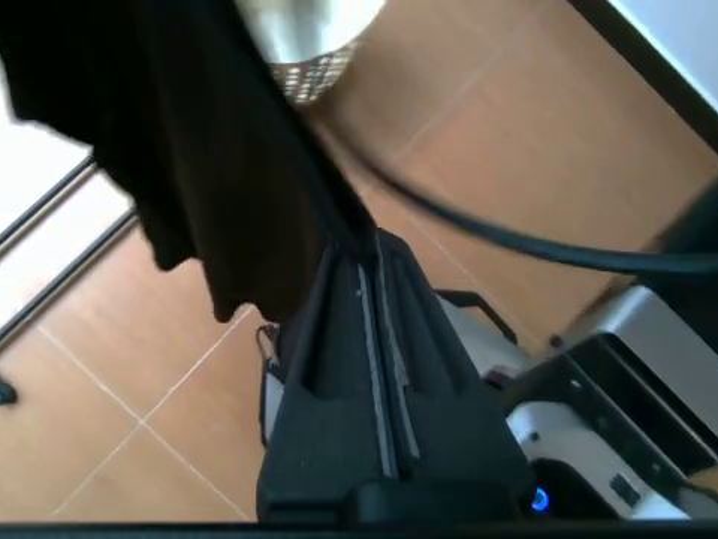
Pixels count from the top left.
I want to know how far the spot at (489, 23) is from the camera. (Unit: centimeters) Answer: Somewhere near 135.0 cm.
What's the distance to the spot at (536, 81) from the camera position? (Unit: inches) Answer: Approximately 53.6 in.
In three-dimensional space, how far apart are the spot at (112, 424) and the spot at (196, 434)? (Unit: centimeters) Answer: Roughly 19.4 cm in a straight line.
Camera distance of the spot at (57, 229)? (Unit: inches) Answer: Looks like 43.2 in.
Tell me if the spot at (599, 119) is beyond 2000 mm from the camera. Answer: no
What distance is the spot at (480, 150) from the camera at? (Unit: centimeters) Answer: 131.3 cm from the camera.
